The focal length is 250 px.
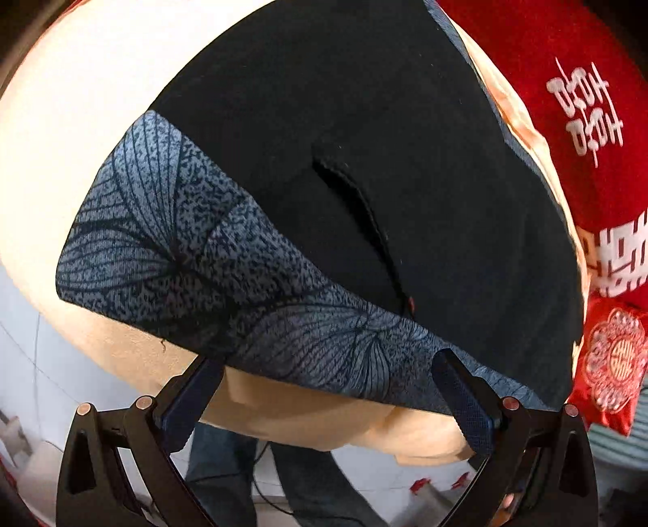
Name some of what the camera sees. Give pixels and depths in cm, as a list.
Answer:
- blue leaf-print waistband (203, 251): 5.6 cm
- pocket slit (357, 211): 8.5 cm

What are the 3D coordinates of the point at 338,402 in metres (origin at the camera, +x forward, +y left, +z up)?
(0.136, -0.008, -0.077)

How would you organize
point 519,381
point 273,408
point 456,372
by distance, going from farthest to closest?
point 519,381 → point 273,408 → point 456,372

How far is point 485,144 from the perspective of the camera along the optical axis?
0.15 metres

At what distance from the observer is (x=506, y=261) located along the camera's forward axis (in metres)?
0.15

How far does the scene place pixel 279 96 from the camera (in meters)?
0.06

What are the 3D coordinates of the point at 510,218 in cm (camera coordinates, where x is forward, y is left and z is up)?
(16.0, -14.9, 4.6)

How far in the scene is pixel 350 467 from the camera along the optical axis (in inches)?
31.07

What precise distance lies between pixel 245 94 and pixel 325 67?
3.8 centimetres

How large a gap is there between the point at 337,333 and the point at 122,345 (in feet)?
0.33

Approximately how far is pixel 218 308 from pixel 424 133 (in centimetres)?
11.9

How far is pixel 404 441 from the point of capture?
0.596 ft

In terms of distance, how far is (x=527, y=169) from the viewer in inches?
8.54

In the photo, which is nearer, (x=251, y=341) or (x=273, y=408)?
(x=251, y=341)

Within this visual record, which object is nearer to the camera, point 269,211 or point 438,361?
point 269,211

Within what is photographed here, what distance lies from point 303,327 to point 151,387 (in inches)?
4.02

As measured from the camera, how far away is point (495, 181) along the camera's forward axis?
0.15m

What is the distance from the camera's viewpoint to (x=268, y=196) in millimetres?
66
